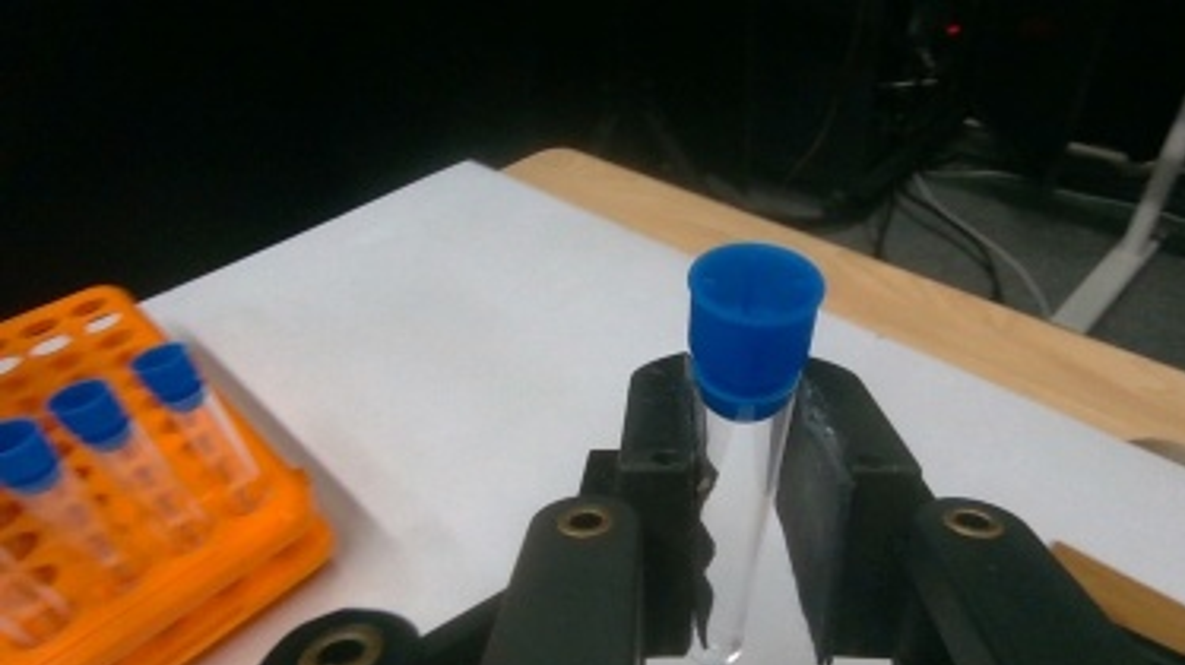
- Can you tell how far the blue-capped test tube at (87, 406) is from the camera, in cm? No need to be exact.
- It's roughly 20 cm from the lens.
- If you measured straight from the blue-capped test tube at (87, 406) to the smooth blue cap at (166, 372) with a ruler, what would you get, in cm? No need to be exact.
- It comes to 2 cm.
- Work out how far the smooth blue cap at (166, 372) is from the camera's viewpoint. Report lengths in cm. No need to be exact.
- 22 cm or so.
